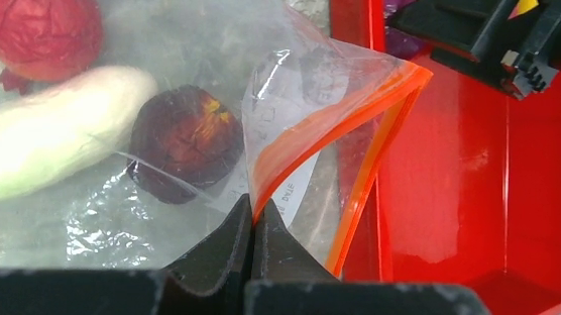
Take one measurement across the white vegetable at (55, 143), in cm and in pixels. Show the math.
Physical size ≈ 5.4 cm
Endpoints: (36, 94), (68, 175)
Size in the image = √((68 − 36)² + (175 − 94)²) = 87 px
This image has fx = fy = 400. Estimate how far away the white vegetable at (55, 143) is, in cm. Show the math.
Depth = focal length × physical size / size in the image = 400 × 5.4 / 87 = 24.8 cm
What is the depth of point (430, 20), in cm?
27.4
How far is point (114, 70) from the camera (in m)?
0.26
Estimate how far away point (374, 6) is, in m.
0.29
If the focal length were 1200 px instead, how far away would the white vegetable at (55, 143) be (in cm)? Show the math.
Depth = focal length × physical size / size in the image = 1200 × 5.4 / 87 = 74.5 cm
